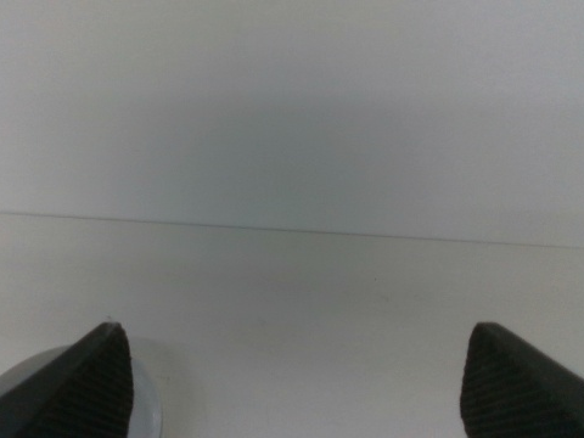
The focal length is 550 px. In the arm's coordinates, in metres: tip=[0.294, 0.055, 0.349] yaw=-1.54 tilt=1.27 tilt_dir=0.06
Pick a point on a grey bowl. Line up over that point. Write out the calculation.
Grey bowl: pixel (145, 406)
Where the gripper would land: below the picture
Error right in the picture ≈ -0.155 m
Error up in the picture ≈ 0.222 m
Picture right, in the arm's axes = (cos(yaw), sin(yaw)) = (cos(-1.54), sin(-1.54)) = (0.031, -1.000)
Picture up, in the arm's axes = (-sin(yaw), cos(yaw)) = (1.000, 0.031)
Move = error right × picture right + error up × picture up = -0.155 × (0.031, -1.000) + 0.222 × (1.000, 0.031) = (0.217, 0.162) m
Target = tip + move = (0.294, 0.055) + (0.217, 0.162) = (0.511, 0.217) m
Distance to move = √(0.217² + 0.162²) = 0.271 m
Lined up before the move (within 0.02 m)? 0.271 ≥ 0.02, so no
